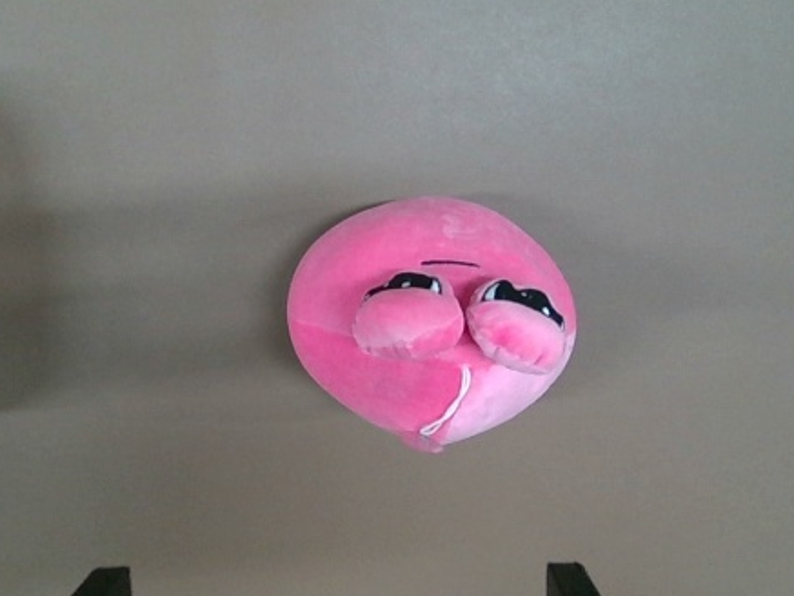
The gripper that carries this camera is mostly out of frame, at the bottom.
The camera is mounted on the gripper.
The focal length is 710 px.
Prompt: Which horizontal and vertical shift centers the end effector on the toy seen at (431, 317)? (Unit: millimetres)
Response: Right: 34 millimeters, then up: 41 millimeters

